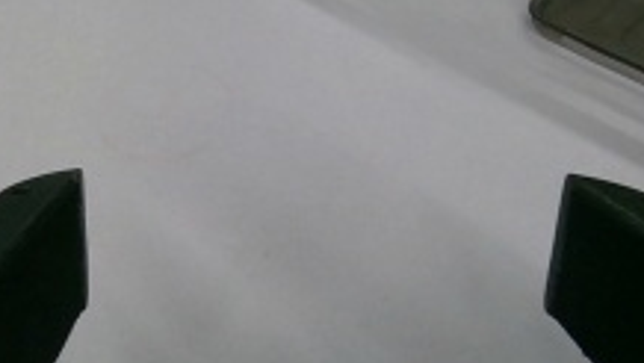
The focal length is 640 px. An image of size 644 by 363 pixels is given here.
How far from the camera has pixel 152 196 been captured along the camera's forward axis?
0.529 feet

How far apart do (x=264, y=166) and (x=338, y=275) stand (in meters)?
0.04

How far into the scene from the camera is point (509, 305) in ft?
0.48

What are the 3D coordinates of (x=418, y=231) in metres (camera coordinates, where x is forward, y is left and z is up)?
(0.157, -0.022, -0.012)

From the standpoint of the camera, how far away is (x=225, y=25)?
20.5 cm

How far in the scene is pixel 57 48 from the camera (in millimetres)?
197

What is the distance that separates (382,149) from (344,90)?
0.081 feet

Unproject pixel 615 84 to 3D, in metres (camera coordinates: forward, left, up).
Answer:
(0.193, -0.084, 0.028)

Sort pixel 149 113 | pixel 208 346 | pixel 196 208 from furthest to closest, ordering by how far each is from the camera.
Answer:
pixel 149 113, pixel 196 208, pixel 208 346

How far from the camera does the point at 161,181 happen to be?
0.540 feet

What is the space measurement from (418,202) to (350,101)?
0.127 ft

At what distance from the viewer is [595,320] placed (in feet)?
0.31

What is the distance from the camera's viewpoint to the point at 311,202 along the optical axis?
0.16 m

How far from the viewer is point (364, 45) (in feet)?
0.66

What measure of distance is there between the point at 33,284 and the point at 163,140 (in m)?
0.10

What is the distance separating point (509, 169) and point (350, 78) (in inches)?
2.07

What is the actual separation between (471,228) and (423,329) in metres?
0.03

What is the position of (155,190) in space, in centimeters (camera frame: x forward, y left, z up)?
(16.3, 4.3, -0.2)

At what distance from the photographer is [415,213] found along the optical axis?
0.16 meters

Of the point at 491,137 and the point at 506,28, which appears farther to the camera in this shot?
the point at 506,28

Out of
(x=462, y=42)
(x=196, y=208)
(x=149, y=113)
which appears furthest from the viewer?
(x=462, y=42)

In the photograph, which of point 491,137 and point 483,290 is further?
point 491,137

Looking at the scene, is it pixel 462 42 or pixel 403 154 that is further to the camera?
pixel 462 42
